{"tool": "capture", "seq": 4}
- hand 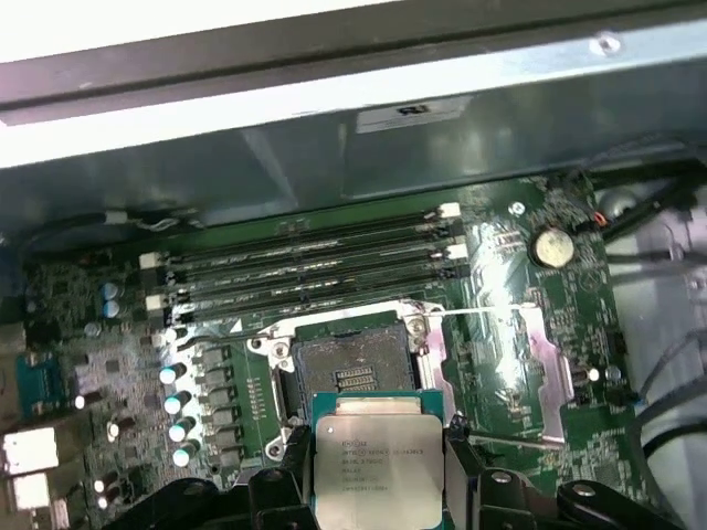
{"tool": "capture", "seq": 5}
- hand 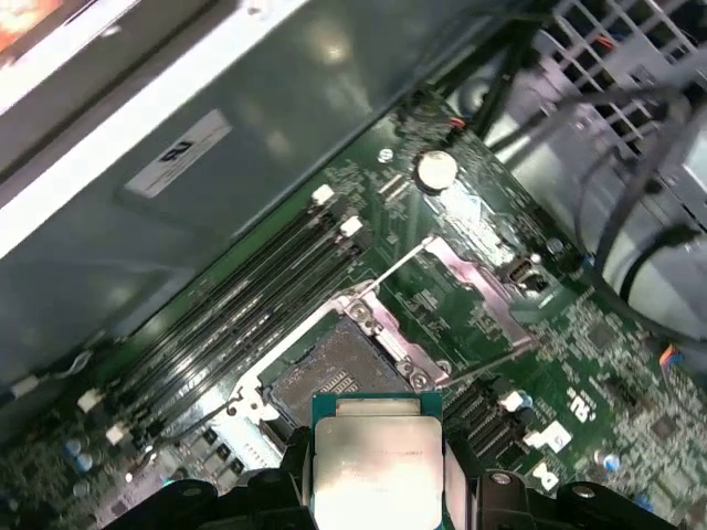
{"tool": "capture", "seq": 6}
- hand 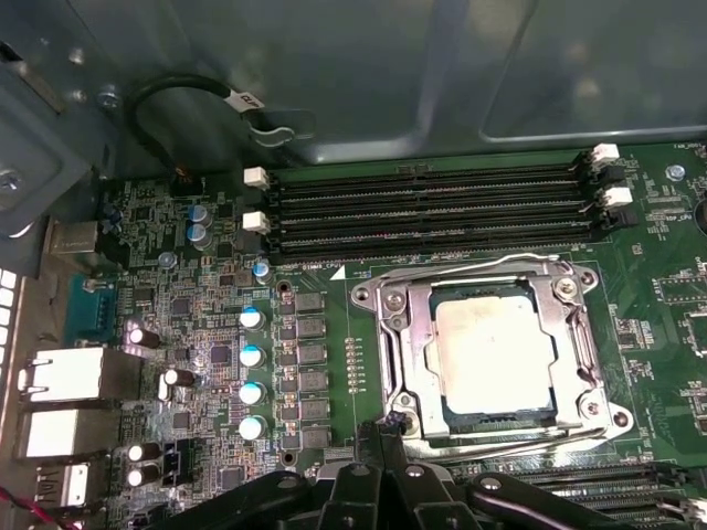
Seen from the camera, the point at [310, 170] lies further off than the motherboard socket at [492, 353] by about 3 cm.
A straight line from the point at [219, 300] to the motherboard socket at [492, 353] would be 11 cm long.
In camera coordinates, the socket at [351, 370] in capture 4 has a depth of 22 cm.
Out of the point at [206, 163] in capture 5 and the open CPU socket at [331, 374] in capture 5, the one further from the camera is the open CPU socket at [331, 374] in capture 5.
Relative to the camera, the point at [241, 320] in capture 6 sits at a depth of 17 cm.
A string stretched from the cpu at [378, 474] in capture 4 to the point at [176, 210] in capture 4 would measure 14 cm.
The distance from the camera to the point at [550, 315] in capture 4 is 23 cm.
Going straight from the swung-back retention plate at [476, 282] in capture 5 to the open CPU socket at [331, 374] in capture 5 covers 9 cm.
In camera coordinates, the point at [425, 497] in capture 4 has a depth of 14 cm.
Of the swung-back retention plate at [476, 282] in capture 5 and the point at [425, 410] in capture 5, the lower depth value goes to the point at [425, 410] in capture 5.
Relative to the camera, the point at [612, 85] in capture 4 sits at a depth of 12 cm.
